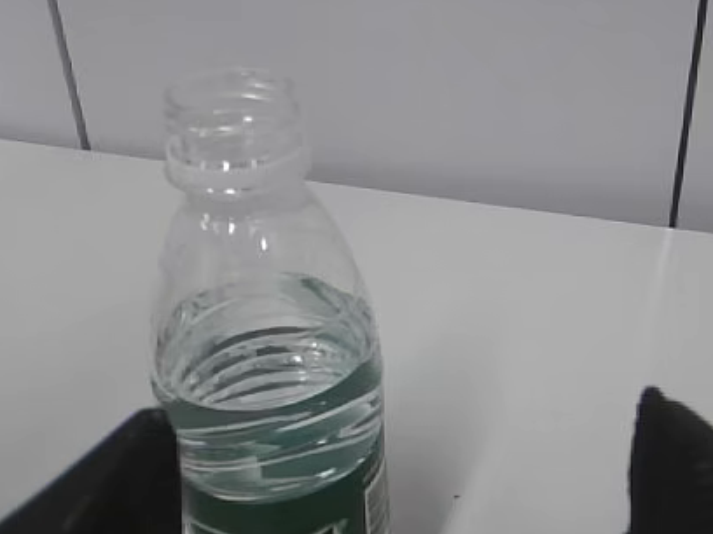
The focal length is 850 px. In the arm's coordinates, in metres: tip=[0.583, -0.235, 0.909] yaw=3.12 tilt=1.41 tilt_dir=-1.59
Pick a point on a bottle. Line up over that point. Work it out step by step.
Bottle: pixel (273, 459)
Where the gripper would land: below the picture
Gap right in the picture ~ -0.031 m
Gap up in the picture ~ 0.062 m
Picture right, in the arm's axes = (cos(yaw), sin(yaw)) = (cos(3.12), sin(3.12)) = (-1.000, 0.022)
Picture up, in the arm's axes = (-sin(yaw), cos(yaw)) = (-0.022, -1.000)
Move = gap right * picture right + gap up * picture up = -0.031 * (-1.000, 0.022) + 0.062 * (-0.022, -1.000) = (0.030, -0.063) m
New position = tip + move = (0.583, -0.235) + (0.030, -0.063) = (0.613, -0.298) m
Length of the move = sqrt(0.030**2 + (-0.063)**2) = 0.070 m
Lined up before moving (within 0.02 m)? 0.070 >= 0.02, so no
